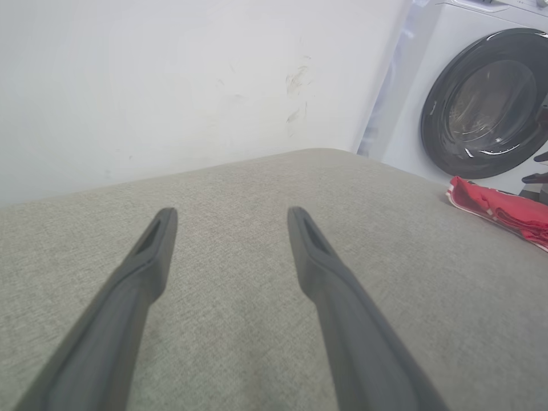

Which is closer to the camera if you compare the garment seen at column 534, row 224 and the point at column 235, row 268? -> the point at column 235, row 268
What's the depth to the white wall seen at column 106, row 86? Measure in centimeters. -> 36.7 centimeters
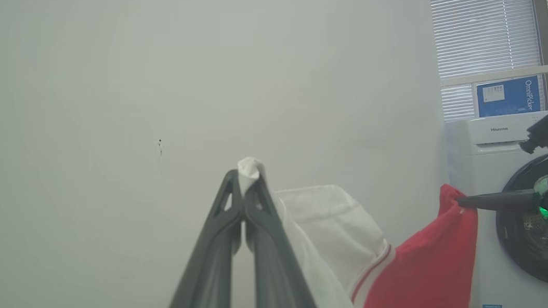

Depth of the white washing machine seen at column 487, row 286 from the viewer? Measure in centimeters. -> 104.1 centimeters
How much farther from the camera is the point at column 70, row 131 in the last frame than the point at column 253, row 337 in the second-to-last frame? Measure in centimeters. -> 30.9 centimeters
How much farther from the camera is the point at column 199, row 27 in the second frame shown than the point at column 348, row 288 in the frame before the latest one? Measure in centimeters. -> 52.4 centimeters
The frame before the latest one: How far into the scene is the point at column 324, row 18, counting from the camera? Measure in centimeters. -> 64.8 centimeters
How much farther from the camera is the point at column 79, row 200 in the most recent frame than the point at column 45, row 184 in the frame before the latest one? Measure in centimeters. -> 10.1 centimeters
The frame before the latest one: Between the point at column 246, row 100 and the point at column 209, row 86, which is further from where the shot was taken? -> the point at column 246, row 100
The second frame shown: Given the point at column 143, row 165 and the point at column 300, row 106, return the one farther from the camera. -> the point at column 300, row 106
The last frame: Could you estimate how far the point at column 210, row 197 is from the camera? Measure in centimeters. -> 57.7 centimeters
